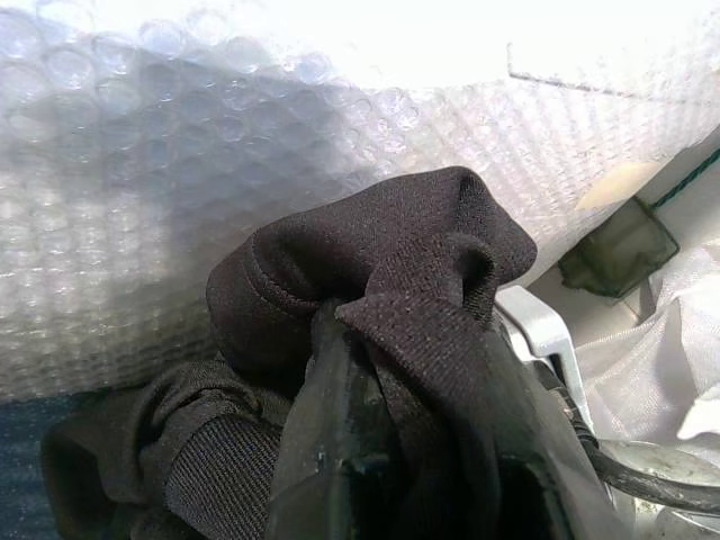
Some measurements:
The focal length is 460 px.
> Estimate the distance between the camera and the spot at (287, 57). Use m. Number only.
0.101
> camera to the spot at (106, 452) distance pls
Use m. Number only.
0.134
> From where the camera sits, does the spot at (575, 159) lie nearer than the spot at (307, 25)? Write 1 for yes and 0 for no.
0
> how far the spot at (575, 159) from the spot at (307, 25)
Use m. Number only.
0.135
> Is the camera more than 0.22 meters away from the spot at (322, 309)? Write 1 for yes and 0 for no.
0
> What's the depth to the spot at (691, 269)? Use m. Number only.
0.384
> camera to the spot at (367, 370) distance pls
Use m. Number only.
0.063
